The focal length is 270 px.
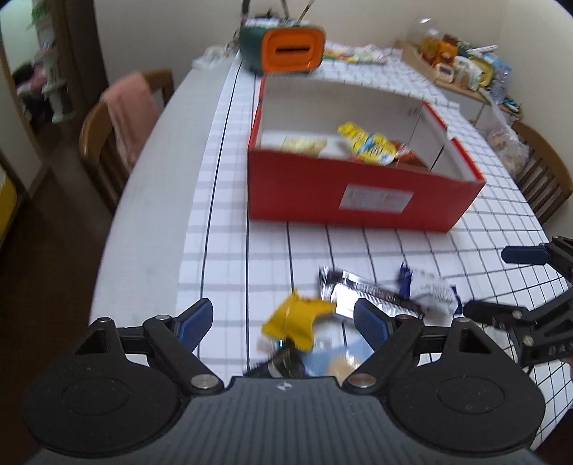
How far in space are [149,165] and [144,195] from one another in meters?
0.069

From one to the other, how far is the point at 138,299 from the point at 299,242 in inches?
7.67

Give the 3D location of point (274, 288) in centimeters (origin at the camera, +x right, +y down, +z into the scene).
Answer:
(-0.9, 5.3, 27.6)

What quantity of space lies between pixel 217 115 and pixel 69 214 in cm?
146.2

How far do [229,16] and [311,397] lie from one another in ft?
3.702

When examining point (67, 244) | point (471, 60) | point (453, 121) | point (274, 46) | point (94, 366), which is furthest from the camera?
point (67, 244)

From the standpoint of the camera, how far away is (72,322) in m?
0.929

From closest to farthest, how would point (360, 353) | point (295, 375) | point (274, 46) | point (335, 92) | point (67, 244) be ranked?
point (295, 375)
point (360, 353)
point (335, 92)
point (274, 46)
point (67, 244)

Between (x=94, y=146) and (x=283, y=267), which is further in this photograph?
(x=94, y=146)

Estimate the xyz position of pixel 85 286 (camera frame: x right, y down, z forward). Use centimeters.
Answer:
(-98.2, 24.0, 104.6)

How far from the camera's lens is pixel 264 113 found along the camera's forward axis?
414mm

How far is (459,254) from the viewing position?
0.320m

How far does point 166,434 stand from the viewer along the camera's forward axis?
3.9 centimetres

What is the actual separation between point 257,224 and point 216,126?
0.242 meters

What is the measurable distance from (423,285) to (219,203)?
265 mm

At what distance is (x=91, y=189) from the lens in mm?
1416

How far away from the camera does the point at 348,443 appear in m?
0.039

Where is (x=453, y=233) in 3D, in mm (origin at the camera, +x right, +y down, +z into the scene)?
(254, -7, 342)

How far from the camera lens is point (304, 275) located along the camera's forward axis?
0.289 m

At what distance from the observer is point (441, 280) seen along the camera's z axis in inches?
10.53

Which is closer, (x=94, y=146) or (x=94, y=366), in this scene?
(x=94, y=366)

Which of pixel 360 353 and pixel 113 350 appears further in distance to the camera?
pixel 360 353

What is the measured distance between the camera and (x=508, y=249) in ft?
0.667
